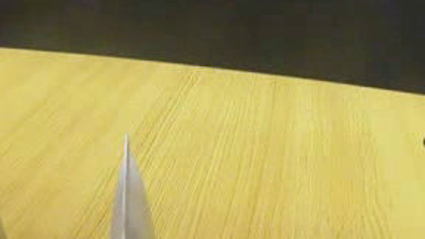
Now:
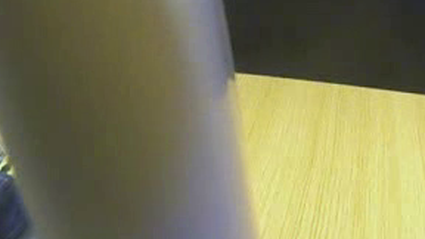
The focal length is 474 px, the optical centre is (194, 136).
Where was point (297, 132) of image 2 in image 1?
[25, 95]
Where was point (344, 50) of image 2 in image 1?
[93, 20]
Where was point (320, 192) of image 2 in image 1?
[7, 144]
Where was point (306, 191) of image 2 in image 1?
out of view
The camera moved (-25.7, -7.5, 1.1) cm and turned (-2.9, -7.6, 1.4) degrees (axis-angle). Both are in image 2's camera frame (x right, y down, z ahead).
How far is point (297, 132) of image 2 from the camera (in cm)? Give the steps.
Same point in image 1: (25, 95)
Lens distortion: too large to triangulate
Estimated depth ≈ 55.9 cm
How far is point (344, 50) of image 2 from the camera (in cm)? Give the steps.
Same point in image 1: (93, 20)
Lens distortion: too large to triangulate
Estimated depth ≈ 59.6 cm
